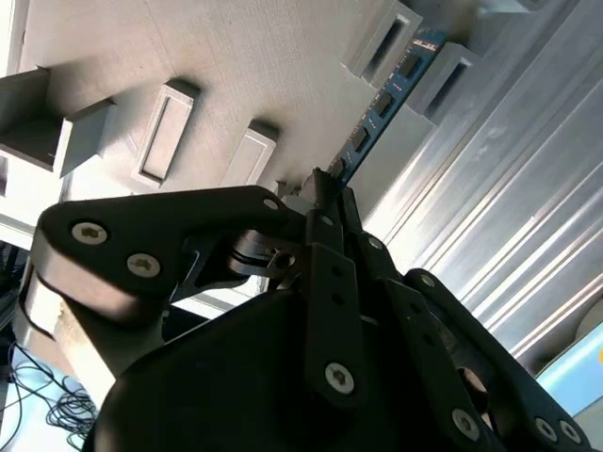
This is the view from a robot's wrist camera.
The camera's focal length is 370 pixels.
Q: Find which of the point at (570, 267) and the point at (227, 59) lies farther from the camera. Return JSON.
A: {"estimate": "point at (570, 267)"}
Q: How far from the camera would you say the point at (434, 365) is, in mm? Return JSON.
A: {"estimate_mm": 80}
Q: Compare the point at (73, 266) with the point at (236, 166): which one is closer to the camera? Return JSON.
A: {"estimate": "point at (73, 266)"}
